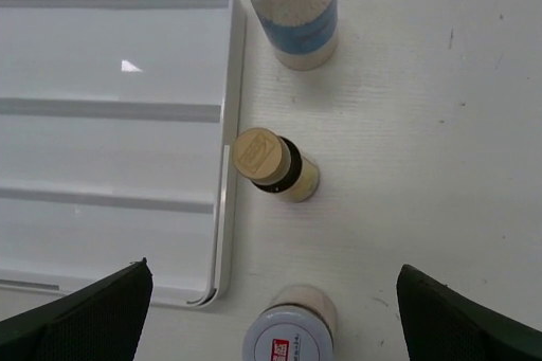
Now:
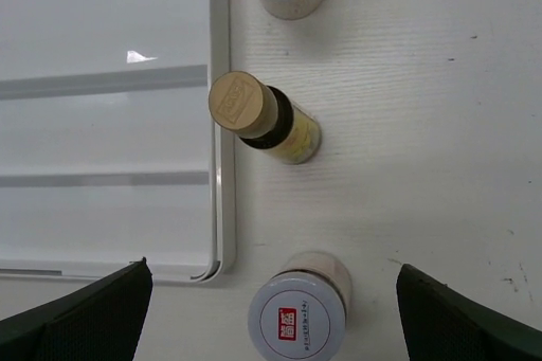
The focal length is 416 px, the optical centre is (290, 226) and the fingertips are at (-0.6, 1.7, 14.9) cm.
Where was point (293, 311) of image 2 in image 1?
[286, 342]
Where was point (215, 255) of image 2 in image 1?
[212, 282]
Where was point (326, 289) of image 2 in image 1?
[317, 323]
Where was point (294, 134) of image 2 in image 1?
[300, 181]
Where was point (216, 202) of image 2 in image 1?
[218, 231]
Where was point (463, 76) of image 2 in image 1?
[450, 137]
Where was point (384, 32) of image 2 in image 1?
[383, 91]
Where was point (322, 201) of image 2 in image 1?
[315, 239]
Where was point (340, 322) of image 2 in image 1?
[328, 355]
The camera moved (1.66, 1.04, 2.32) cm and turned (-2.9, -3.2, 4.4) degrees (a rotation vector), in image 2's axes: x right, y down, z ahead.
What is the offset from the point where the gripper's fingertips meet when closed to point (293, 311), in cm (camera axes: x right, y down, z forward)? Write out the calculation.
Same point in image 1: (286, 342)
Lens distortion: small
Without the rotation = (286, 342) rotated by (2.9, 3.2, -4.4) degrees = (317, 319)
Disparity in x = 317 - 293 = 24 px
Pixels from centre = 317 - 290 = 27 px
Depth = (focal length × move right - pixels from centre × move ahead) / disparity = (416 × 1.66 - 27 × 2.32) / 24 = (690.56 - 62.64) / 24 = 627.92 / 24 = 26.2 cm
Right of the camera = (x - centre x) × depth / focal length = (293 - 290) × 26.2 / 416 = 0.2 cm
Down from the camera = (y - centre y) × depth / focal length = (311 - 226) × 26.2 / 416 = 5.4 cm
Offset = (right, down, depth) - fingertips = (0.2, 5.4, 26.2) - (-0.6, 1.7, 14.9) = (0.8, 3.7, 11.3) cm
Between the fingers? no
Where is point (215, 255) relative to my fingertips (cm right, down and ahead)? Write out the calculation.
Same point in image 1: (212, 282)
Lens distortion: small
Without the rotation = (212, 282) rotated by (2.9, 3.2, -4.4) degrees = (240, 265)
Disparity in x = 240 - 215 = 25 px
Pixels from centre = 240 - 290 = -50 px
Depth = (focal length × move right - pixels from centre × move ahead) / disparity = (416 × 1.66 - (-50) × 2.32) / 25 = (690.56 - (-116)) / 25 = 806.56 / 25 = 32.3 cm
Right of the camera = (x - centre x) × depth / focal length = (215 - 290) × 32.3 / 416 = -5.8 cm
Down from the camera = (y - centre y) × depth / focal length = (255 - 226) × 32.3 / 416 = 2.3 cm
Offset = (right, down, depth) - fingertips = (-5.8, 2.3, 32.3) - (-0.6, 1.7, 14.9) = (-5.2, 0.6, 17.4) cm
Between the fingers? no
